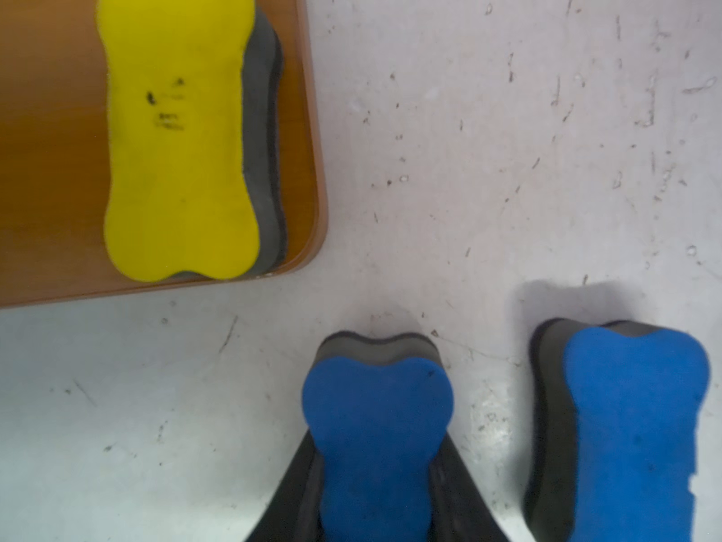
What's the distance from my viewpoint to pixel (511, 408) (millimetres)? ~98 millimetres
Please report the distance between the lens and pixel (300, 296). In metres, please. ~0.105 metres
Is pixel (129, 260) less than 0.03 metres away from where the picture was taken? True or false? false
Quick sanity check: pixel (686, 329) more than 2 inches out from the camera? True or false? true
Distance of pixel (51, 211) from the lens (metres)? ~0.103 metres
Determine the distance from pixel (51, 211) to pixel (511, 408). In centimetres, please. ~16.0 centimetres
